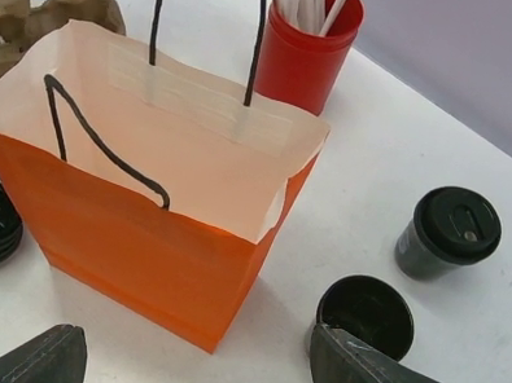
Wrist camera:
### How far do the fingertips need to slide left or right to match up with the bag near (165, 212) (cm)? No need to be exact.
Left 2cm.

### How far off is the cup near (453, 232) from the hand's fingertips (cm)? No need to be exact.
~45cm.

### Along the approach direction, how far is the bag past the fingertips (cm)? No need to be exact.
~14cm.

